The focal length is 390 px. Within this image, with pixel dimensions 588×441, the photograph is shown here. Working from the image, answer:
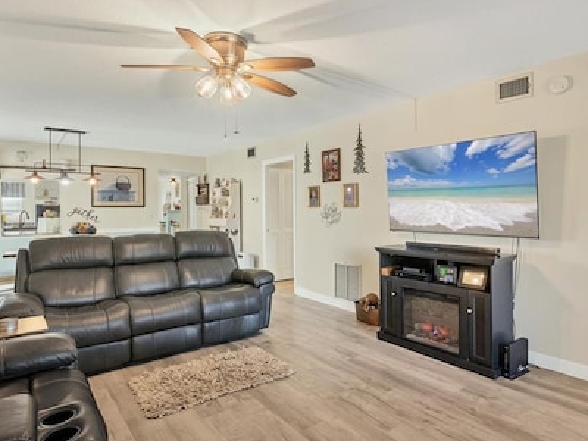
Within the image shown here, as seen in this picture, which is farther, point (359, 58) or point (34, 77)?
point (34, 77)

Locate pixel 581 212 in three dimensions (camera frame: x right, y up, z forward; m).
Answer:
(2.19, 0.07, 2.84)

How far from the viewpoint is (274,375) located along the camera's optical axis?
3147 mm

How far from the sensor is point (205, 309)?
3.79 m

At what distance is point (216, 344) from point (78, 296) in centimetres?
132

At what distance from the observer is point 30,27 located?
2472mm

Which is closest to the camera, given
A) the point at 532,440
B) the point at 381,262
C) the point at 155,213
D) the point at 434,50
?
the point at 532,440

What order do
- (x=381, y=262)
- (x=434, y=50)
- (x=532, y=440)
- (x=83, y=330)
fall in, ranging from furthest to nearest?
(x=381, y=262) > (x=83, y=330) > (x=434, y=50) > (x=532, y=440)

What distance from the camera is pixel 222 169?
7.99 m

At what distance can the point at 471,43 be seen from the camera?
8.54ft

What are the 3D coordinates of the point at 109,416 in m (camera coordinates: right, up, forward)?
(-1.18, -1.26, 2.66)

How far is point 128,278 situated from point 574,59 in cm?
429

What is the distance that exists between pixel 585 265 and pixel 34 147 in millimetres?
8110

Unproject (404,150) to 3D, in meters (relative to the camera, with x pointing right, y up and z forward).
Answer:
(1.14, 0.72, 3.89)

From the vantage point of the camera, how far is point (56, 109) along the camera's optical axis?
4605mm

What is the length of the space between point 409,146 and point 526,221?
4.96 ft

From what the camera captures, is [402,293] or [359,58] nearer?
[359,58]

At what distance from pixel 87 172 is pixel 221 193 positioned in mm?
2483

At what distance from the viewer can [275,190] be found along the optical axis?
6893 mm

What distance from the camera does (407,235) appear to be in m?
4.14

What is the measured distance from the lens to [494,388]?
2.80 metres

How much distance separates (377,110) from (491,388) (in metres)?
3.03
